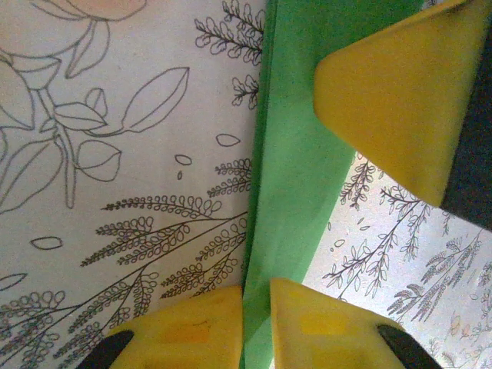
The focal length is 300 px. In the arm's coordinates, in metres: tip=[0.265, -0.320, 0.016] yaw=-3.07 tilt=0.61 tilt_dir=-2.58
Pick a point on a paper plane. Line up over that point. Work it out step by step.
Paper plane: at (296, 154)
Where the gripper would land: (254, 294)
Gap right in the picture: about 0.013 m
Gap up in the picture: about 0.043 m
Picture right, in the arm's axes = (cos(yaw), sin(yaw)) = (cos(-3.07), sin(-3.07)) = (-0.997, -0.072)
Picture up, in the arm's axes = (-sin(yaw), cos(yaw)) = (0.072, -0.997)
Move = gap right * picture right + gap up * picture up = 0.013 * (-0.997, -0.072) + 0.043 * (0.072, -0.997) = (-0.010, -0.044) m
New position = tip + move = (0.265, -0.320) + (-0.010, -0.044) = (0.255, -0.364) m
Length of the move = sqrt((-0.010)^2 + (-0.044)^2) = 0.045 m
Lined up before the move (within 0.02 m)? 0.045 >= 0.02, so no
